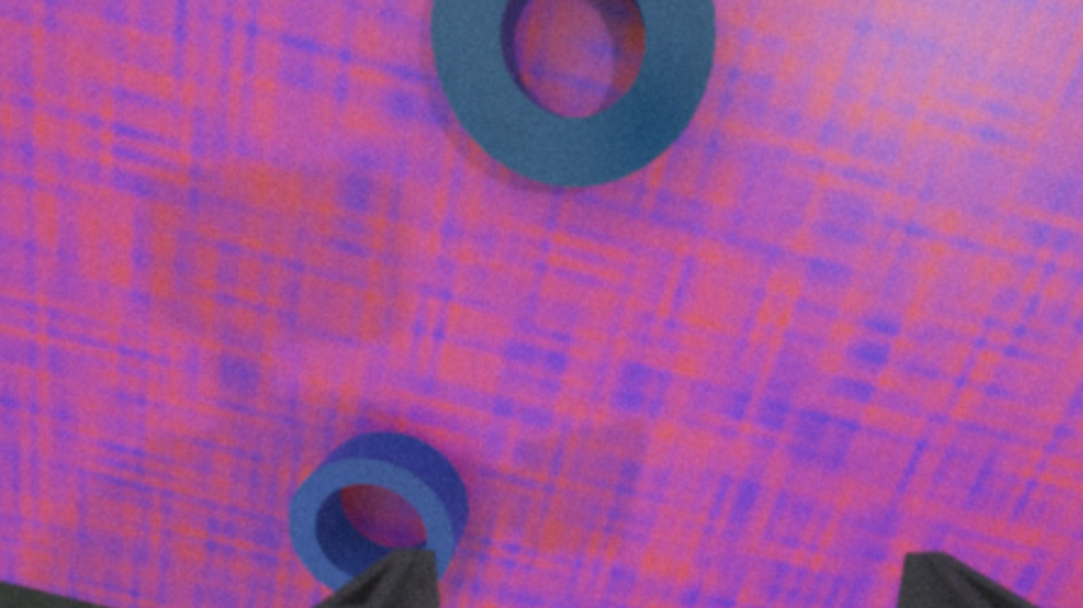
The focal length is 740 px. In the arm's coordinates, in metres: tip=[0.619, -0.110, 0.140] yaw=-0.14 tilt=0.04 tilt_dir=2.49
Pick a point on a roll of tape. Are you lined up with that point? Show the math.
Roll of tape: pixel (390, 468)
Going straight down, the gripper lands at: (659, 360)
Offset right in the picture: about -0.073 m
Offset up in the picture: about -0.025 m
Picture right, in the arm's axes = (cos(yaw), sin(yaw)) = (cos(-0.14), sin(-0.14)) = (0.990, -0.140)
Picture up, in the arm's axes = (-sin(yaw), cos(yaw)) = (0.140, 0.990)
Move = offset right * picture right + offset up * picture up = -0.073 * (0.990, -0.140) + (-0.025) * (0.140, 0.990) = (-0.076, -0.015) m
Goal = tip + move = (0.619, -0.110) + (-0.076, -0.015) = (0.543, -0.125) m
Distance to move = sqrt((-0.076)^2 + (-0.015)^2) = 0.077 m
Lined up (within 0.02 m)? 0.077 >= 0.02, so no
